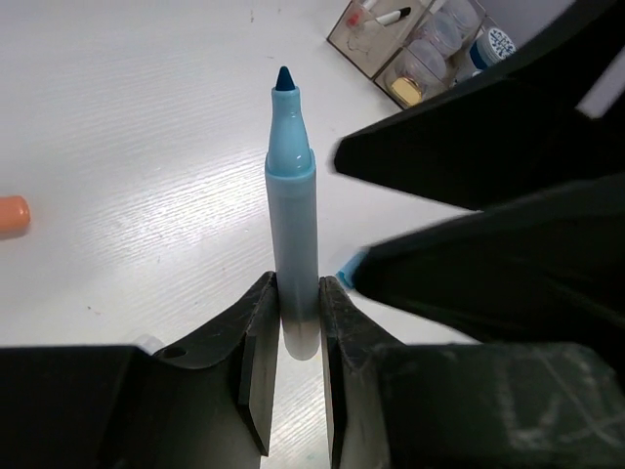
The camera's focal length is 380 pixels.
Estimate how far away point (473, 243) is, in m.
0.09
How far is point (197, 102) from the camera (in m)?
0.38
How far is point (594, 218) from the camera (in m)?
0.08
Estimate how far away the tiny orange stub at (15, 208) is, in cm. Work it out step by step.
Real span ≈ 2.4 cm
Endpoints: (15, 196), (15, 230)
Span in pixels = 230 - 196 = 34 px
Distance = focal length * real span / span in pixels = 380 * 2.4 / 34 = 26.8 cm
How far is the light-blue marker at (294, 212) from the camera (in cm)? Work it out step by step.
Real span ≈ 1.3 cm
Endpoints: (270, 214), (316, 212)
Span in pixels = sqrt((316 - 270)^2 + (214 - 212)^2) = 46 px
Distance = focal length * real span / span in pixels = 380 * 1.3 / 46 = 10.7 cm
